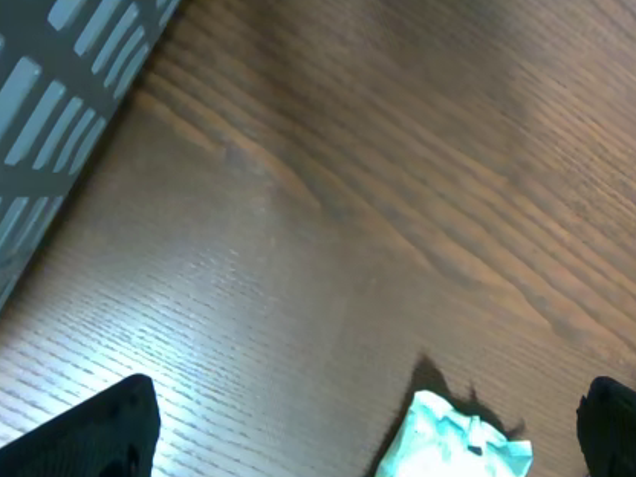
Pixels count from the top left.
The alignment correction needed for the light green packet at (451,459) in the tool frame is 5 cm to the right and 16 cm down.
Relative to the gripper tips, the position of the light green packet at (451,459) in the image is lower.
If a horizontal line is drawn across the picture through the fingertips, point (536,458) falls below it.
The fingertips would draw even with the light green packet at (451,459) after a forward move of 11 cm.
